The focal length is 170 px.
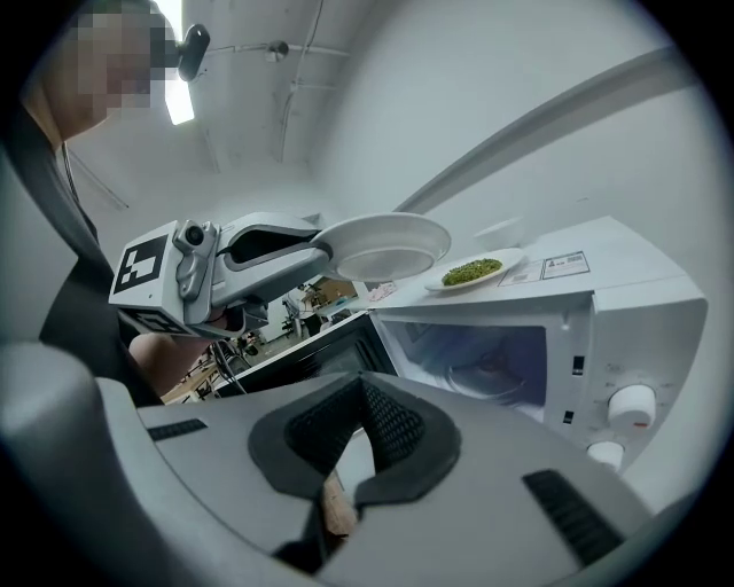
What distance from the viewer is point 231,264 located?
12.3cm

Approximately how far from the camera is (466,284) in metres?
0.18

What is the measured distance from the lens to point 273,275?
0.12 meters

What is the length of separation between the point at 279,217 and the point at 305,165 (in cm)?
305.2

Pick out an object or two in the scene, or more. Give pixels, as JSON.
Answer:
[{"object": "door", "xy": [288, 350]}]

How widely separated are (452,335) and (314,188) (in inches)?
108.74

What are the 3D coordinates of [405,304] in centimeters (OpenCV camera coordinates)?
(6.5, 2.5, 28.0)

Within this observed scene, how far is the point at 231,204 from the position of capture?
1.83 m

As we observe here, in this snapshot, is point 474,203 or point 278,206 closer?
point 474,203

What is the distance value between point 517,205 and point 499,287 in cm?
116.8

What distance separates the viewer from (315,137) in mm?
1883

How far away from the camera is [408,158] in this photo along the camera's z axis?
114.2 cm

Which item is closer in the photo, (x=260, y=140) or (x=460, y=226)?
(x=460, y=226)

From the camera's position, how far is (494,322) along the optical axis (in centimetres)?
15.2

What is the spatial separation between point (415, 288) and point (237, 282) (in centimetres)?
31.3

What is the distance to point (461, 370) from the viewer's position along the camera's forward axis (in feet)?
1.09

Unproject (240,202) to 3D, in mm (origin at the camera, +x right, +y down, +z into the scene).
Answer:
(-1682, -1170, 1884)

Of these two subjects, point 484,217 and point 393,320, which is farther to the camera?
point 484,217
